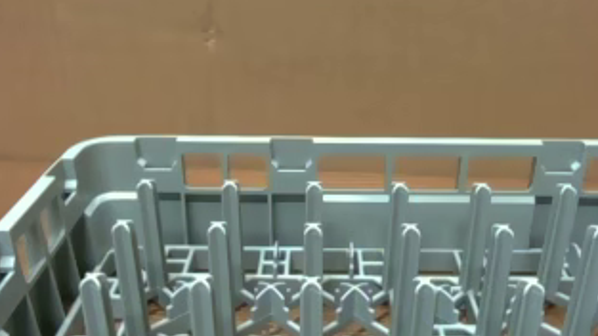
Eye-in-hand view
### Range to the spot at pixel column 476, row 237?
42.4 centimetres

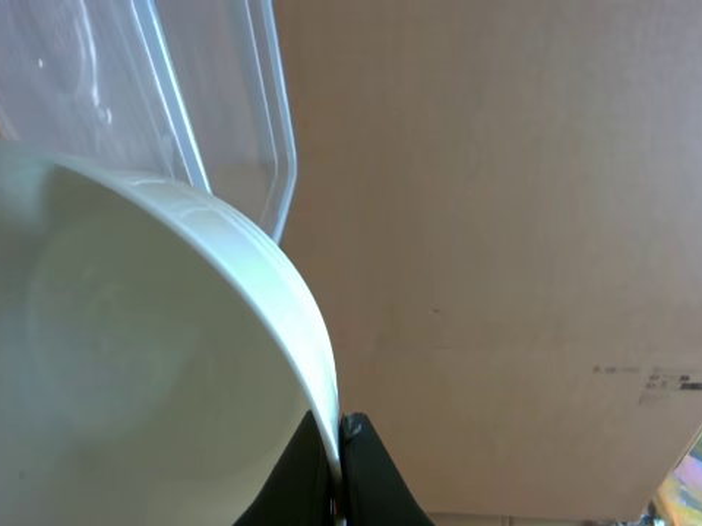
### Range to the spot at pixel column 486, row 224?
68.4 centimetres

